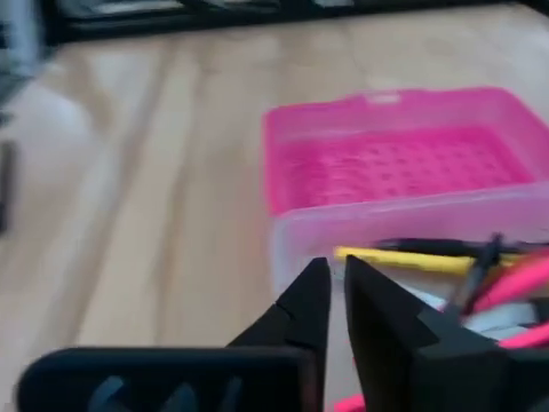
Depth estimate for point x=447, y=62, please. 42.5 cm
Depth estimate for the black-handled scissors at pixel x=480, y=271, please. 20.3 cm
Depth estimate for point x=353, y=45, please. 48.5 cm
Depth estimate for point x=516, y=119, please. 29.3 cm
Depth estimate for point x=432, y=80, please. 39.7 cm
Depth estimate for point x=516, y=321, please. 18.5 cm
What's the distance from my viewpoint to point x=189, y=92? 42.5 cm
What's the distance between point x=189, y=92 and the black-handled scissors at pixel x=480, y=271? 34.9 cm
